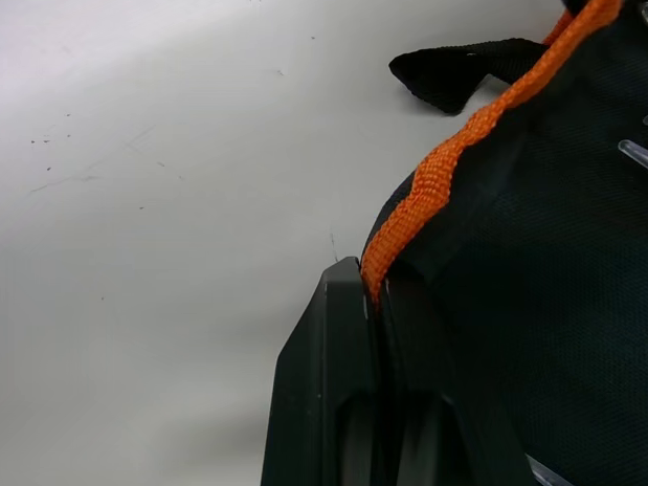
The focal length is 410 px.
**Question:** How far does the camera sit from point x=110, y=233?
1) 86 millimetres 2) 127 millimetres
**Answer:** 2

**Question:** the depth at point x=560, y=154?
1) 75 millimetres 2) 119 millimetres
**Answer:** 2

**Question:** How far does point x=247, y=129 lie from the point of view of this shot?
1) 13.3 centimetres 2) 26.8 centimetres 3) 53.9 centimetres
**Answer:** 1

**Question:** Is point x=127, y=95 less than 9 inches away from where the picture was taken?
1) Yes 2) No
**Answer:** 1

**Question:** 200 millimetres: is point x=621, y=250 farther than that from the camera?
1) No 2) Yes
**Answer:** 1

